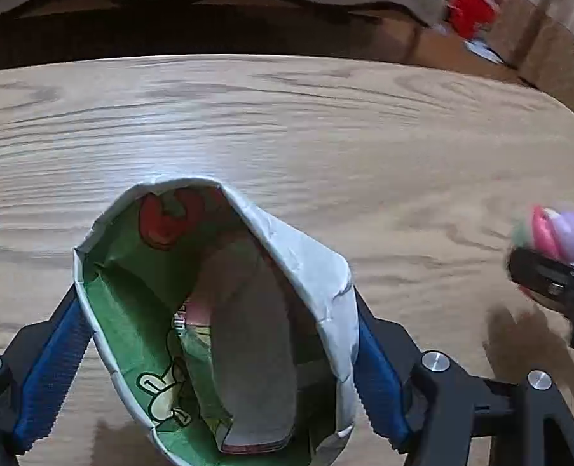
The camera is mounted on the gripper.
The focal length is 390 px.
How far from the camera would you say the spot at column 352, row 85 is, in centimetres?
32.7 centimetres.
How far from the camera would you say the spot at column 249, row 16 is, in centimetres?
104.6 centimetres.
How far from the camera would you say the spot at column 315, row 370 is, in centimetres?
9.0 centimetres.
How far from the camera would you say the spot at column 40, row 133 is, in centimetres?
20.7 centimetres.
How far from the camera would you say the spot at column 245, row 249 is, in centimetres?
9.5 centimetres.
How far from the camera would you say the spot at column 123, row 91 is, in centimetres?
25.0 centimetres.
